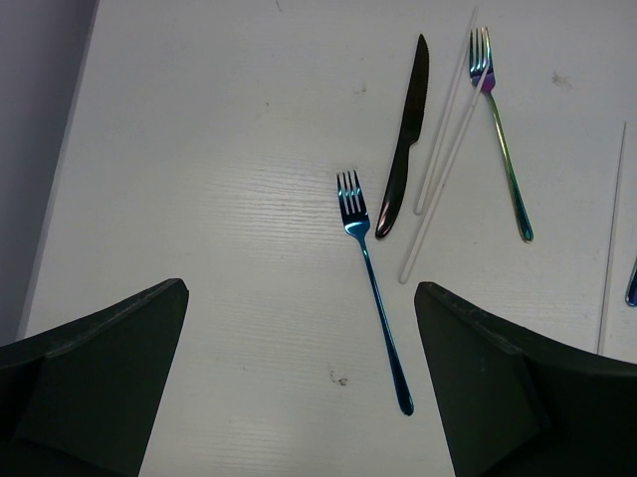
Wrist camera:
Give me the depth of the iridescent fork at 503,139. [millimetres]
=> 364 millimeters
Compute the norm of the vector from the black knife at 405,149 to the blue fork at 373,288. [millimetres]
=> 134 millimeters
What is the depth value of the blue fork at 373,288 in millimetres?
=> 341 millimeters
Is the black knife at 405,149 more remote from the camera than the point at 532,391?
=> Yes
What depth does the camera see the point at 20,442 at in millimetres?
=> 68 millimeters
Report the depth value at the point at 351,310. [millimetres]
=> 339 millimeters
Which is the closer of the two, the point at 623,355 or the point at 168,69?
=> The point at 623,355
